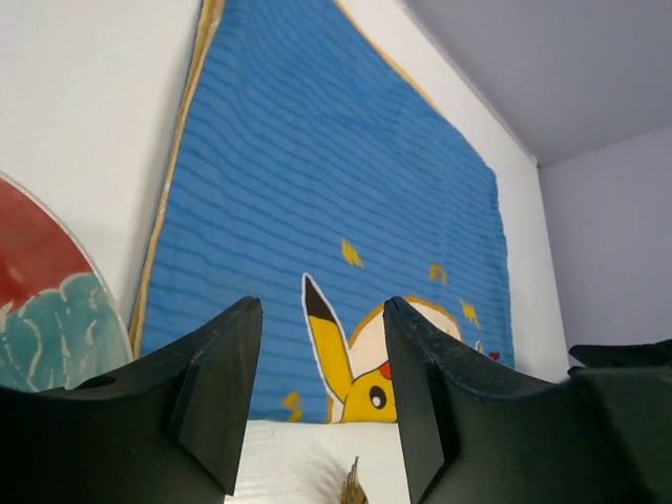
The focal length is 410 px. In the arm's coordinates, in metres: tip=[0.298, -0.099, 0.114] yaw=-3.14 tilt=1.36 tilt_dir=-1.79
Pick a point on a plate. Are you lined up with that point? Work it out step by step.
Plate: pixel (64, 336)
Spot straight below the gripper: (185, 339)
Offset right in the picture ≈ -0.059 m
Offset up in the picture ≈ -0.009 m
Picture right, in the arm's axes = (cos(yaw), sin(yaw)) = (cos(-3.14), sin(-3.14)) = (-1.000, -0.002)
Picture up, in the arm's axes = (-sin(yaw), cos(yaw)) = (0.002, -1.000)
Move = offset right * picture right + offset up * picture up = -0.059 * (-1.000, -0.002) + (-0.009) * (0.002, -1.000) = (0.059, 0.009) m
New position = tip + move = (0.298, -0.099) + (0.059, 0.009) = (0.357, -0.090) m
Distance to move = sqrt(0.059^2 + 0.009^2) = 0.060 m
Lined up (within 0.02 m)? 0.060 >= 0.02, so no
